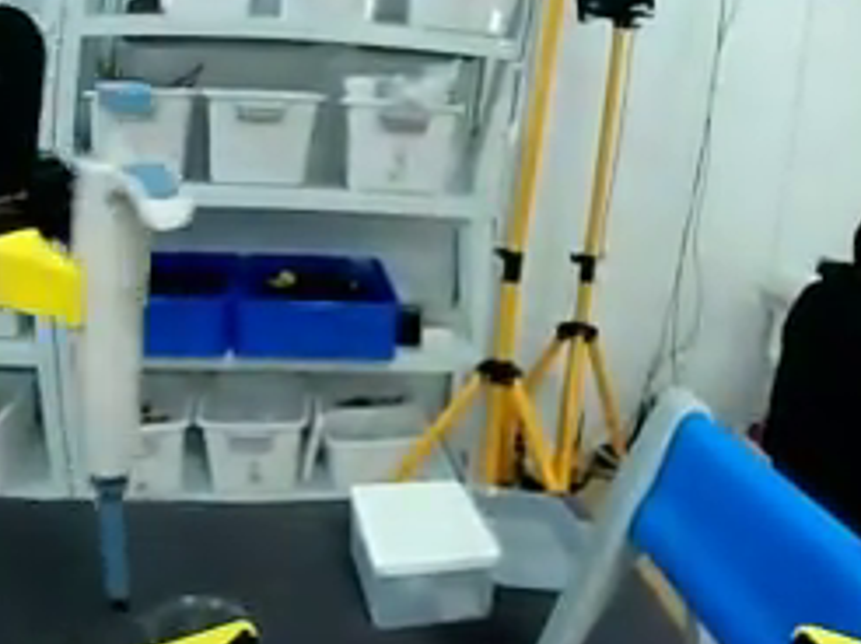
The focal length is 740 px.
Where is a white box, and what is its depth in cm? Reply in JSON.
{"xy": [425, 554], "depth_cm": 56.6}
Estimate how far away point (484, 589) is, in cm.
58.8
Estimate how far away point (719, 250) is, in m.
2.690
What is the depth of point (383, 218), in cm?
230.0
